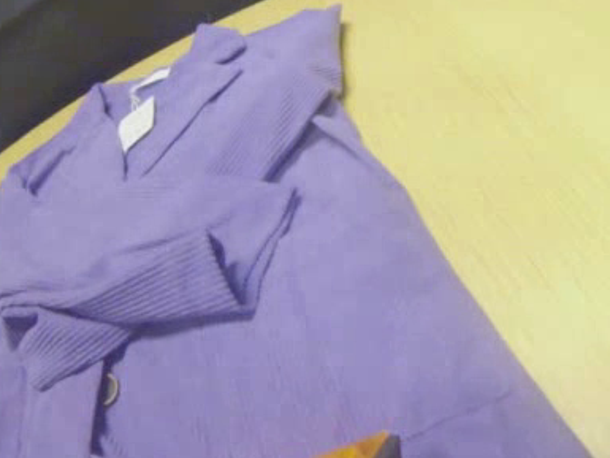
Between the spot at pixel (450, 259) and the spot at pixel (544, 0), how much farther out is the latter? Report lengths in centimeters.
13.3 centimeters

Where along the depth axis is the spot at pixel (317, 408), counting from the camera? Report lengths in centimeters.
18.0 centimeters

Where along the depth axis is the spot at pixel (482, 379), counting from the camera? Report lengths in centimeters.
16.0 centimeters

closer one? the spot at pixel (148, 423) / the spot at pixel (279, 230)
the spot at pixel (148, 423)

